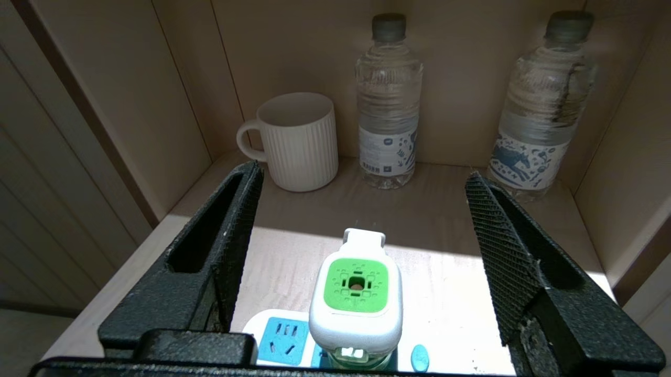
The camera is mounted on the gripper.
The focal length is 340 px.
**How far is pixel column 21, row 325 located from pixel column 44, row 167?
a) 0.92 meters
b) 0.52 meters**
a

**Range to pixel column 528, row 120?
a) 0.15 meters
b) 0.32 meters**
b

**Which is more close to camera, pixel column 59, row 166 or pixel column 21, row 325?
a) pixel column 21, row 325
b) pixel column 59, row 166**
b

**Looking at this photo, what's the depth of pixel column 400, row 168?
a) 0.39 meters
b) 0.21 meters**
a

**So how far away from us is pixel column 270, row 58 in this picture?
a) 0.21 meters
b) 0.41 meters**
b

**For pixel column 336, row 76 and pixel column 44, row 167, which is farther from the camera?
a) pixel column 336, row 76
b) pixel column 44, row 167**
b

